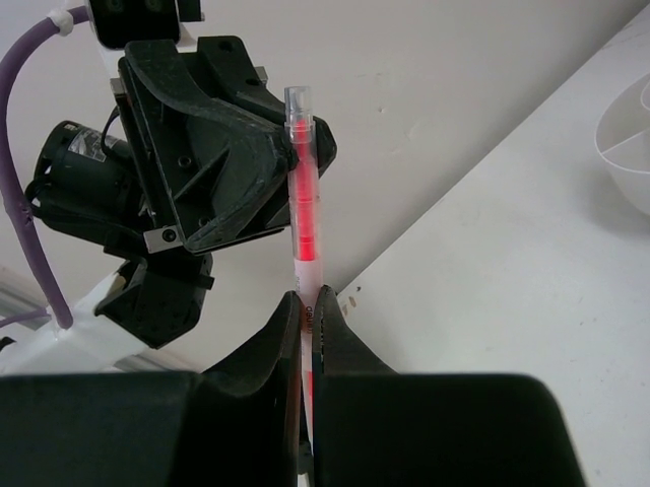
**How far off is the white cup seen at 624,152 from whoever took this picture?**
about 0.361 metres

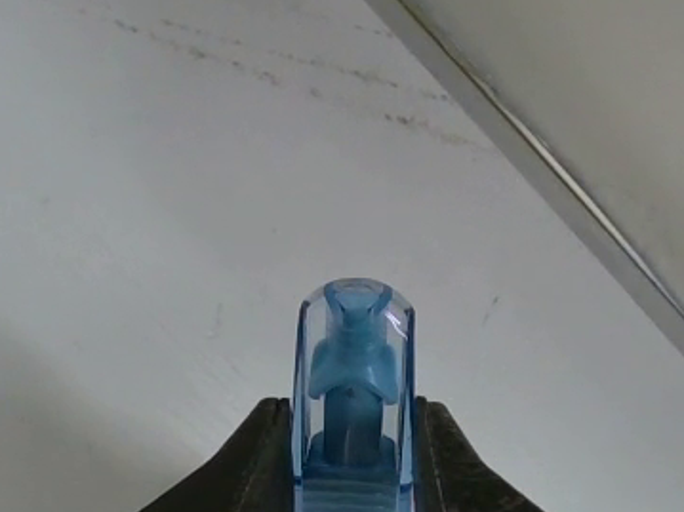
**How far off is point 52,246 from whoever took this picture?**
about 0.294 metres

